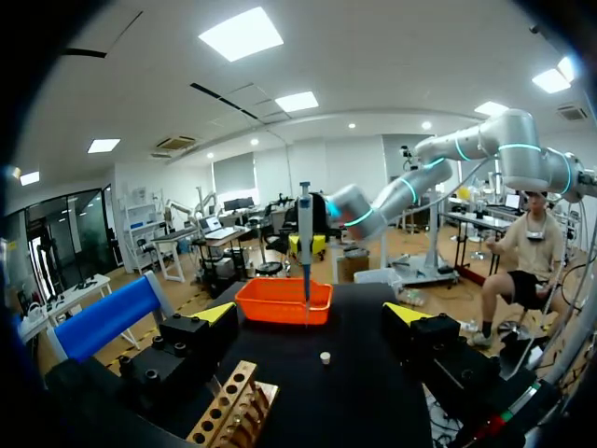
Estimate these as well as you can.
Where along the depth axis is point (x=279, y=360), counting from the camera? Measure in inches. 16.1 in, roughly.
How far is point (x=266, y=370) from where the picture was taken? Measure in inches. Estimated at 14.9 in.
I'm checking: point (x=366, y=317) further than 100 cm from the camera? no
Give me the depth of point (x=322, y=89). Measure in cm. Its depth is about 232.4 cm.
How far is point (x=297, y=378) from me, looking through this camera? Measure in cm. Roughly 35.2 cm from the viewpoint.
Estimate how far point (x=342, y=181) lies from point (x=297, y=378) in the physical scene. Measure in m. That's roughly 5.183 m.
